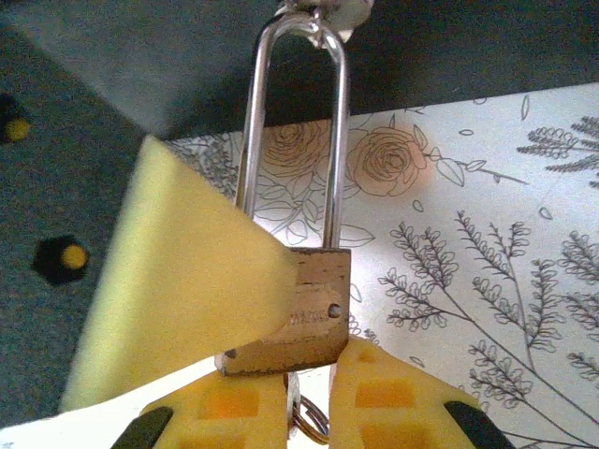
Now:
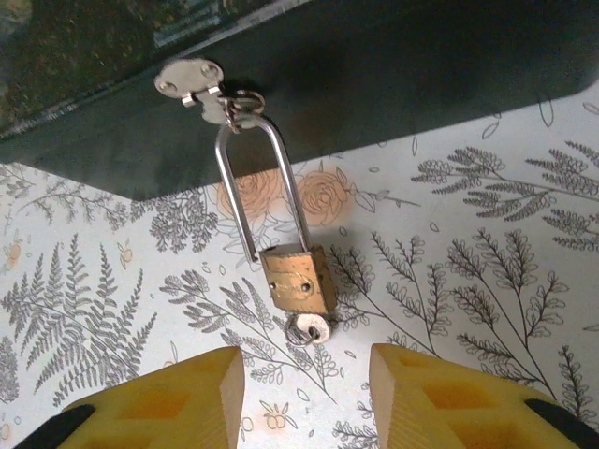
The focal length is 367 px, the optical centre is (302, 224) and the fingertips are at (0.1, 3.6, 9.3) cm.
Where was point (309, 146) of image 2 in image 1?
[379, 94]
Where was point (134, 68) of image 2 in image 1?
out of view
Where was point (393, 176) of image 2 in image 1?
[492, 143]
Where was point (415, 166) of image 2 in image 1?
[524, 134]
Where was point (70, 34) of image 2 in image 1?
out of view
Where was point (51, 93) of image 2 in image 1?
out of view
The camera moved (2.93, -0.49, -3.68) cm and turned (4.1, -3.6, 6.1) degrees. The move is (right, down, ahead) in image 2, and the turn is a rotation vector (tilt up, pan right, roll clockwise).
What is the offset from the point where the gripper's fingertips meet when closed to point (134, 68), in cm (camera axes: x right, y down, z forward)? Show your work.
Same point in image 1: out of view, so can't triangulate
Estimated depth: about 10.8 cm
Right of the camera = (x - centre x) * depth / focal length = (134 - 302) * 10.8 / 367 = -4.9 cm
Down from the camera = (y - centre y) * depth / focal length = (68 - 224) * 10.8 / 367 = -4.6 cm
Offset = (right, down, depth) - fingertips = (-4.9, -4.6, 10.8) - (0.1, 3.6, 9.3) = (-5.0, -8.2, 1.5) cm
Between the fingers? no
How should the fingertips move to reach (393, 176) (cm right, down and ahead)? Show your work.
Same point in image 1: (492, 143)
Lens distortion: small
Corrected for the turn = (492, 143) rotated by (-4.1, 3.6, -6.1) degrees = (510, 147)
Disparity in x = 510 - 393 = 117 px
Pixels from centre = 510 - 302 = 208 px
Depth = (focal length * move right - pixels from centre * move ahead) / disparity = (367 * 2.93 - 208 * (-3.68)) / 117 = (1075.31 - (-765.44)) / 117 = 1840.75 / 117 = 15.7 cm
Right of the camera = (x - centre x) * depth / focal length = (393 - 302) * 15.7 / 367 = 3.9 cm
Down from the camera = (y - centre y) * depth / focal length = (176 - 224) * 15.7 / 367 = -2.1 cm
Offset = (right, down, depth) - fingertips = (3.9, -2.1, 15.7) - (0.1, 3.6, 9.3) = (3.8, -5.7, 6.4) cm
Between the fingers? no
